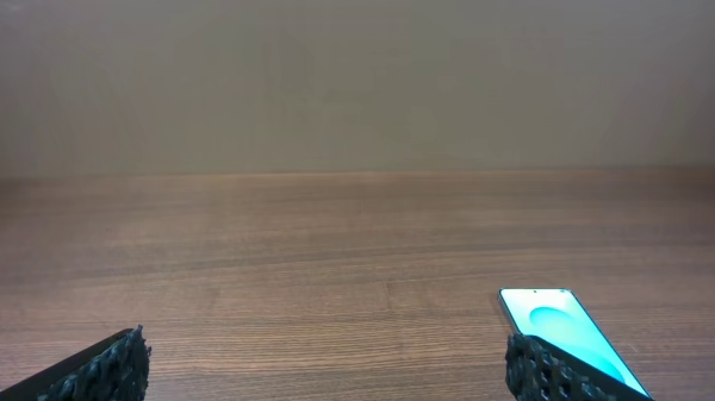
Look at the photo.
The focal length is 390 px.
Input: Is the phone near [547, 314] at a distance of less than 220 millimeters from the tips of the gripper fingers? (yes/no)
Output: No
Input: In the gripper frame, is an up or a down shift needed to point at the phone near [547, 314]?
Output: Down
